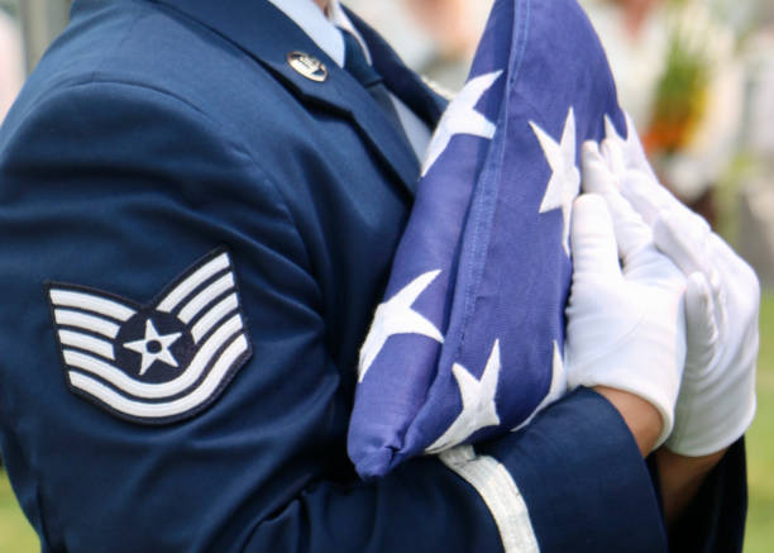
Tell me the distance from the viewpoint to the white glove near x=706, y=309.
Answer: I'd estimate 29.3 in.
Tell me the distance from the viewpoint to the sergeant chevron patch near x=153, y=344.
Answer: I'd estimate 24.3 in.
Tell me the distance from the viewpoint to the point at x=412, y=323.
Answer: I'd estimate 25.9 in.
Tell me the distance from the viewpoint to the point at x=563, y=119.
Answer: I'd estimate 29.3 in.
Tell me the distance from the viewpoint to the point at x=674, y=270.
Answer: I'd estimate 30.1 in.
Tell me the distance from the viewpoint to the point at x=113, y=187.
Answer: I'd estimate 24.4 in.
